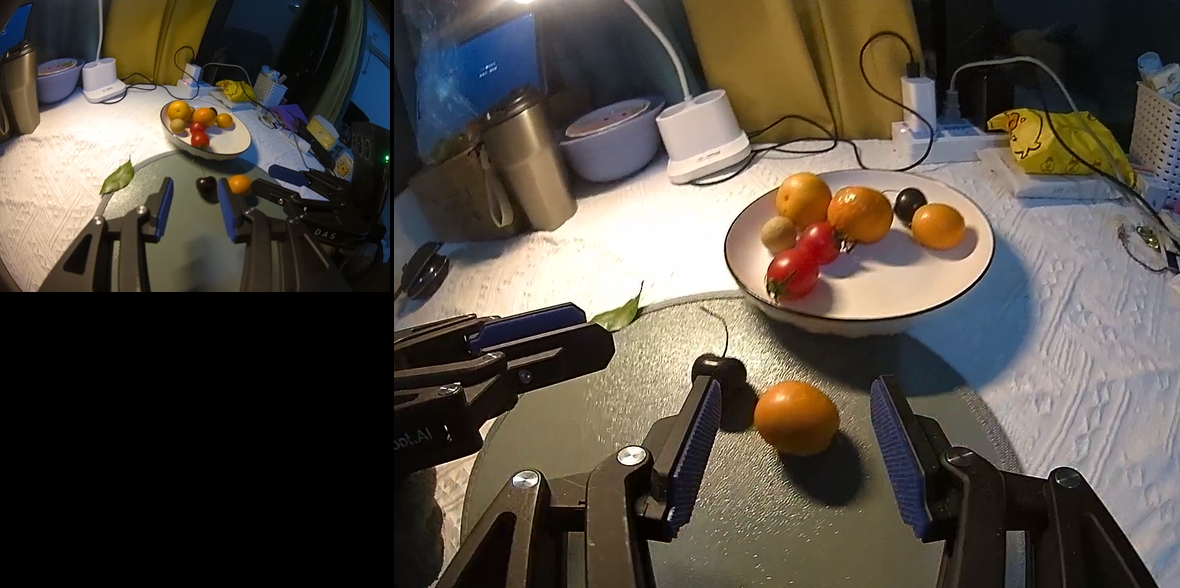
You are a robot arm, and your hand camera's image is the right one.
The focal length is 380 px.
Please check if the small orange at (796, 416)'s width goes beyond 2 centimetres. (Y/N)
Y

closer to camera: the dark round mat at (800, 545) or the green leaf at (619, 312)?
the dark round mat

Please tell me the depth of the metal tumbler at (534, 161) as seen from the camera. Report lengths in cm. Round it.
32 centimetres

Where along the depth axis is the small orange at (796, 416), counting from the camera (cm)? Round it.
15 centimetres

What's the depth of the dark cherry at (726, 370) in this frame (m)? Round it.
0.18 metres

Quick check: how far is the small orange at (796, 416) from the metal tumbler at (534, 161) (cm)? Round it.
38 centimetres

